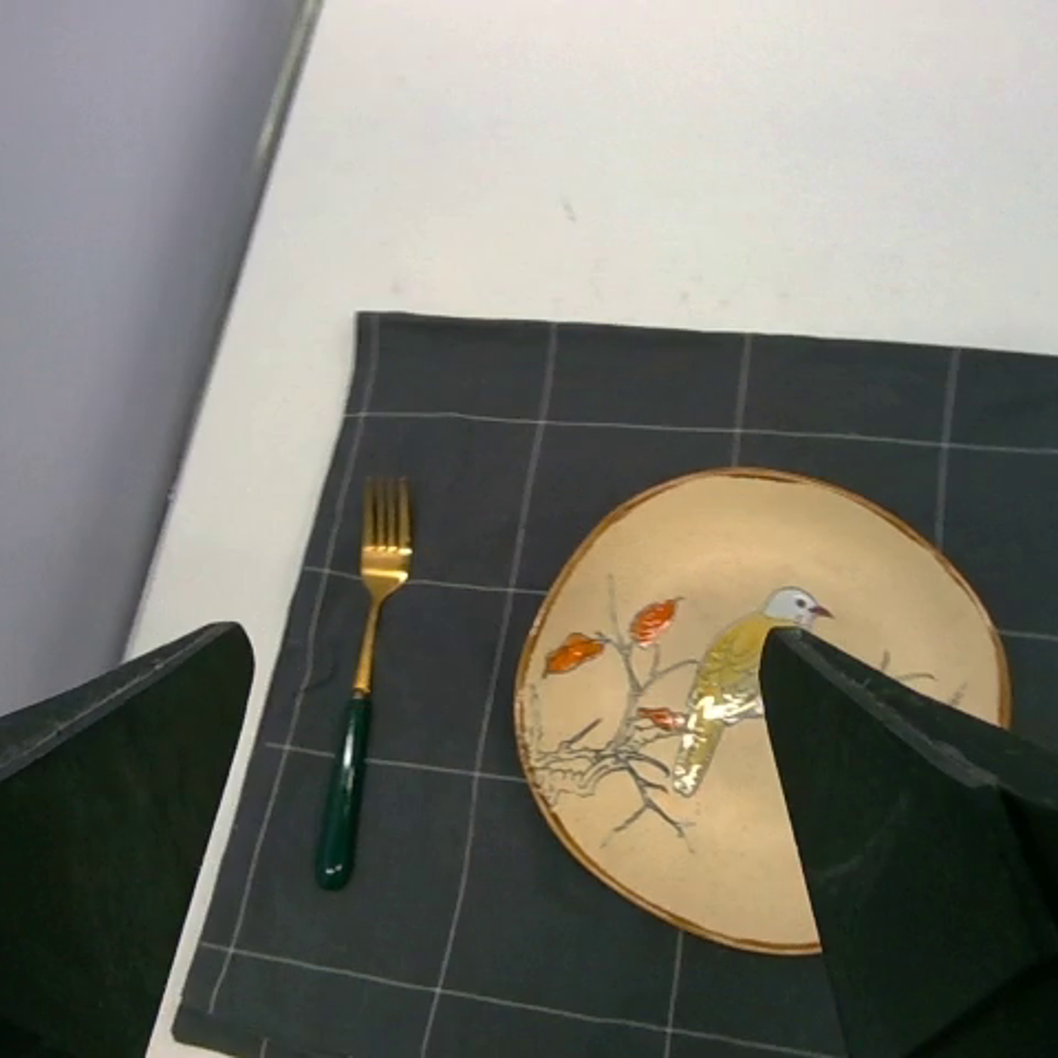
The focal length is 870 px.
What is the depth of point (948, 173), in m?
0.455
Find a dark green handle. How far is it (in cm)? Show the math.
Position in the image: (344, 799)
Endpoints: (331, 890), (355, 695)
Size in the image = sqrt((355 - 331)^2 + (890 - 695)^2) = 196 px
Real size: about 8.5 cm
Depth = focal length * real size / size in the image = 870 * 8.5 / 196 = 37.7 cm
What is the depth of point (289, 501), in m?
0.452
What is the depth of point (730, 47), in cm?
50.9
